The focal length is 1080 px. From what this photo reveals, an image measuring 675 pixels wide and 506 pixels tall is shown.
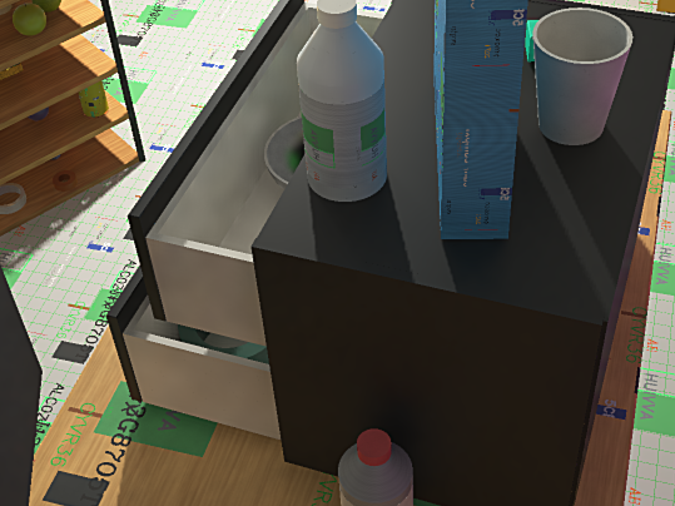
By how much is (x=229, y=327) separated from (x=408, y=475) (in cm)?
21.0

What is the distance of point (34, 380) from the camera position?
99.2 centimetres

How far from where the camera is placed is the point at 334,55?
2.675 feet

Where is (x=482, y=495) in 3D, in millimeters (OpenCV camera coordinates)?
(136, 227, 1011)

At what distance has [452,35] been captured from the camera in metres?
0.728

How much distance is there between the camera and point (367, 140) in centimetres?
86.6

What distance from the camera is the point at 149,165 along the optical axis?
9.483 feet

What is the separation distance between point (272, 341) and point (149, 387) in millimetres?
222

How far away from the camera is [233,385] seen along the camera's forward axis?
1060 millimetres

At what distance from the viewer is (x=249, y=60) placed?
3.547 feet

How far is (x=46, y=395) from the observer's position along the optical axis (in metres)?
2.365

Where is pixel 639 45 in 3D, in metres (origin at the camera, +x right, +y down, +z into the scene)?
(0.291, -0.200, 1.039)

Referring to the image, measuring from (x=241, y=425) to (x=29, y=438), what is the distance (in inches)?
9.22

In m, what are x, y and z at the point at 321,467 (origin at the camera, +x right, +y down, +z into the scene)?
(-0.016, 0.215, 1.078)

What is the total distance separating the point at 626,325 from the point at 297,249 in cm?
48.9

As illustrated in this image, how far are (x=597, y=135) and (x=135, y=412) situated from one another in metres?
0.559

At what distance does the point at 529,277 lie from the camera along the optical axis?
83.5 cm
